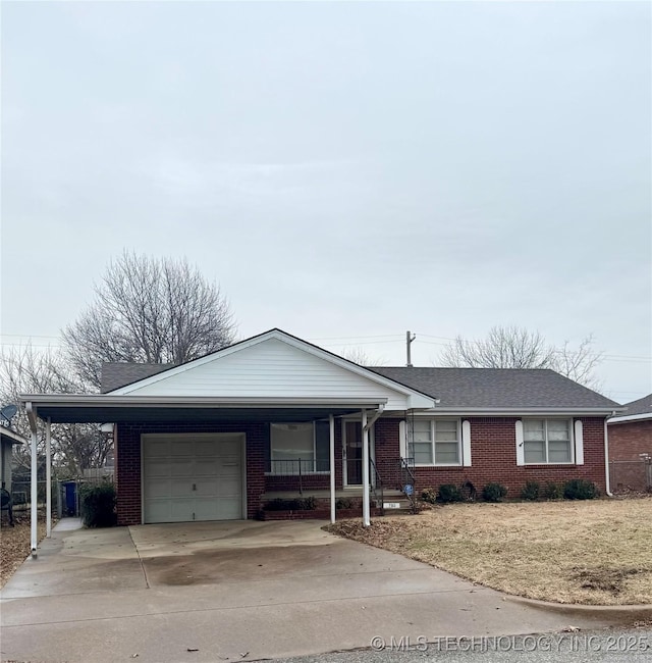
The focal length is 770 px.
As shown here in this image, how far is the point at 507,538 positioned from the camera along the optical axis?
13039mm

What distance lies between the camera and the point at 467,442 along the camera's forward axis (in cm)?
2181

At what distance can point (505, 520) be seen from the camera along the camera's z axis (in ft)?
52.5

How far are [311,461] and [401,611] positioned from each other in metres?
12.0

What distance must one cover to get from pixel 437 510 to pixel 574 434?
622cm

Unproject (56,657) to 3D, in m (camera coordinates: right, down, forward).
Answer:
(-2.35, 2.84, 6.70)

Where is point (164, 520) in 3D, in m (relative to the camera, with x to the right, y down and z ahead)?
(-3.81, 4.46, 18.09)

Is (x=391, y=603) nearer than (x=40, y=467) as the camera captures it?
Yes

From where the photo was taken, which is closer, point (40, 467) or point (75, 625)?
point (75, 625)

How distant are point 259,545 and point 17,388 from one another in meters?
21.2

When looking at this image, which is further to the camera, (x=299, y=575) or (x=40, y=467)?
(x=40, y=467)

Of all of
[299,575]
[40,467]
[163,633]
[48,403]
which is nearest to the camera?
[163,633]

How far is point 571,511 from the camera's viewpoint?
18000mm

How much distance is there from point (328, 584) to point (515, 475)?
1350cm

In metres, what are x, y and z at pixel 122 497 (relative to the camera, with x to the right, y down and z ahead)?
(-4.71, 3.84, 17.80)

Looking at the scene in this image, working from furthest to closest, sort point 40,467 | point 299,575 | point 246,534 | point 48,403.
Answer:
point 40,467
point 246,534
point 48,403
point 299,575

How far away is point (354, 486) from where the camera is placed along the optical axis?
20.3 m

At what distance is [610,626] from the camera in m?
7.54

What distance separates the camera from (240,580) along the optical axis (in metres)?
10.1

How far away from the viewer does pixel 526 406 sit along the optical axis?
2209 centimetres

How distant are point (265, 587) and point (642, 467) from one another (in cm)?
1976

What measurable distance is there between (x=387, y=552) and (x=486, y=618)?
450 cm

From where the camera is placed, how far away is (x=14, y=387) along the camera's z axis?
3147 centimetres
